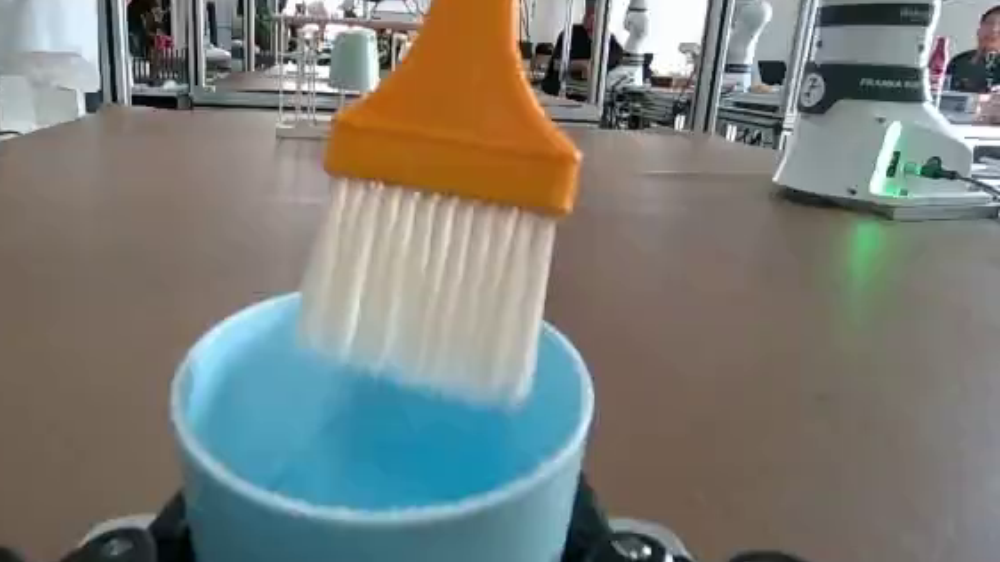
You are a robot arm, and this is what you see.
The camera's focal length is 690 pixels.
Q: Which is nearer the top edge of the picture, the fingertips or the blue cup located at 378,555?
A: the fingertips
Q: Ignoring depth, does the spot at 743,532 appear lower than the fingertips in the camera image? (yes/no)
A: yes
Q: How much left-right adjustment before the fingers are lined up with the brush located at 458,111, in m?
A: right: 0.013
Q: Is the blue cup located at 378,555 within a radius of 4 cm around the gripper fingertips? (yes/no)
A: no
